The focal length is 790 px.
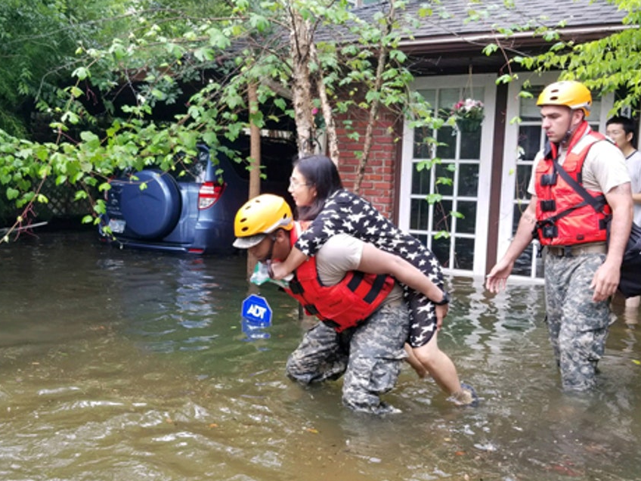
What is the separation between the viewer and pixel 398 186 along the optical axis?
9.65 m

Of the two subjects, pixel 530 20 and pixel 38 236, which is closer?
pixel 530 20

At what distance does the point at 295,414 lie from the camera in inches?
173

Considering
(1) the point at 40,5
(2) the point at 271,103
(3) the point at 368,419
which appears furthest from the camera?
(1) the point at 40,5

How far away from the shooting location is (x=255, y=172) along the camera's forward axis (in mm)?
7729

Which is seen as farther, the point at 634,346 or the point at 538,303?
the point at 538,303

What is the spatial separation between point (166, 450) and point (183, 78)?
18.8 ft

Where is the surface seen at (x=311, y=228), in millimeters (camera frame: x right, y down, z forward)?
(-47, -58, 3918)

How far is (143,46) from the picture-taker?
6.18 metres

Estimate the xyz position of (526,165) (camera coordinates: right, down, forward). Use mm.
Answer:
(2332, -851, 8960)

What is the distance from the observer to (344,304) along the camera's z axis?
4057 mm

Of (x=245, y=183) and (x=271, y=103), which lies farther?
(x=245, y=183)

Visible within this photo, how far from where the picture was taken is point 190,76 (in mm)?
8595

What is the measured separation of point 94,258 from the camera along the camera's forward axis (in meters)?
10.7

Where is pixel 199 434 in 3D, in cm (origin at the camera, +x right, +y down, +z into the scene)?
(-62, 100, 406)

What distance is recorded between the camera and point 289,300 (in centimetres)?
808

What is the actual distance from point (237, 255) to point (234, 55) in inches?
159

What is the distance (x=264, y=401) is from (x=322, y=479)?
121 cm

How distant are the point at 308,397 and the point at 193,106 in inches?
107

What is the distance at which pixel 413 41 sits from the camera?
815cm

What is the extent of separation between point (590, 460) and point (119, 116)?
11.5 meters

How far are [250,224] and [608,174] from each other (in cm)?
200

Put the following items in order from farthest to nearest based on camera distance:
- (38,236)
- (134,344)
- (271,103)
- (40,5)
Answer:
(38,236), (40,5), (271,103), (134,344)
